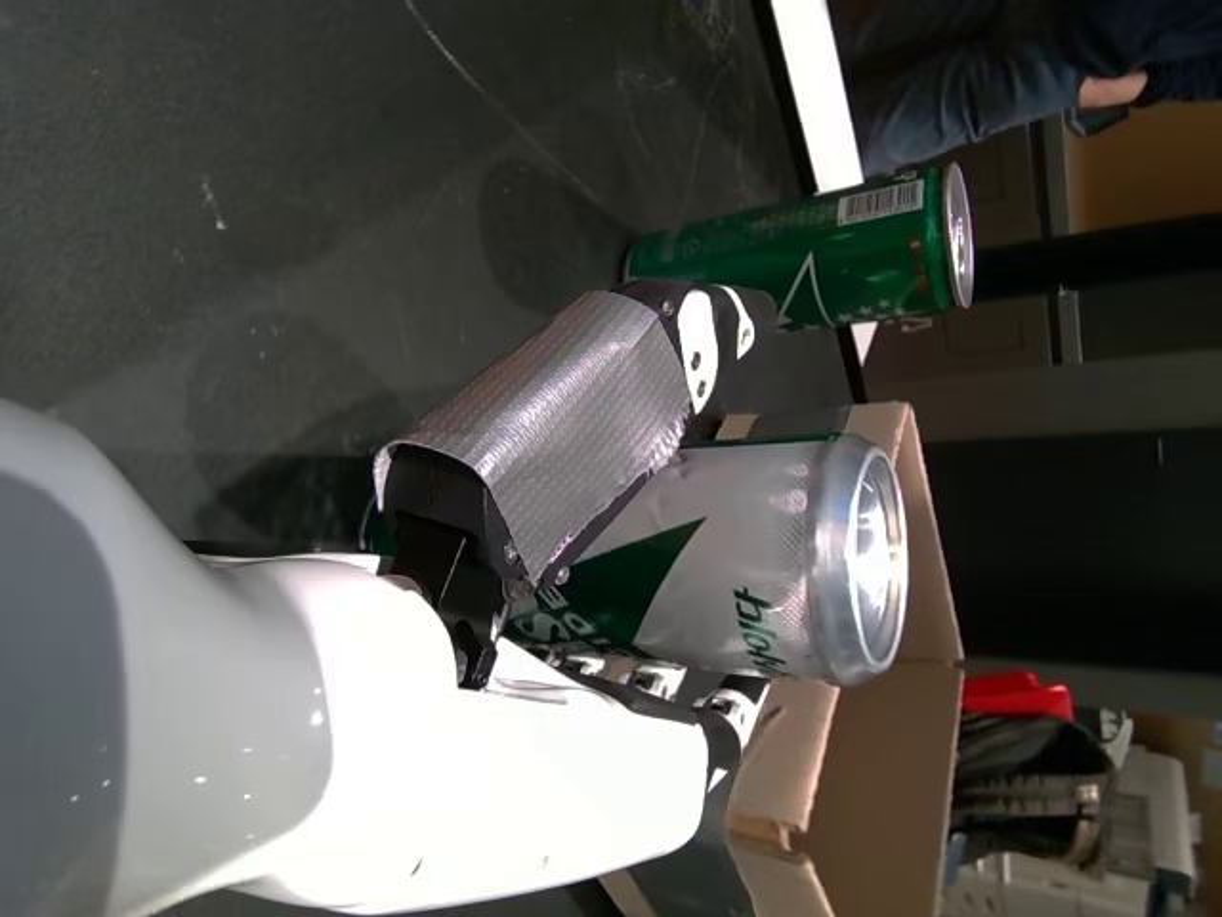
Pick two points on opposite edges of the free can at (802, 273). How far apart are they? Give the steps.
Real size ≈ 4.6 cm
Edges: (787, 203), (815, 326)
Size in the image = √((815 - 787)² + (326 - 203)²) = 126 px
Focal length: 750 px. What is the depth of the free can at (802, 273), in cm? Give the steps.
Distance = focal length · real size / size in the image = 750 · 4.6 / 126 = 27.4 cm
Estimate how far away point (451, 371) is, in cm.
22.5
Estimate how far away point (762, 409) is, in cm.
43.3
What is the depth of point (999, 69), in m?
1.260
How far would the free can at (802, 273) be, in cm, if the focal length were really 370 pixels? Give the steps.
Distance = focal length · real size / size in the image = 370 · 4.6 / 126 = 13.5 cm
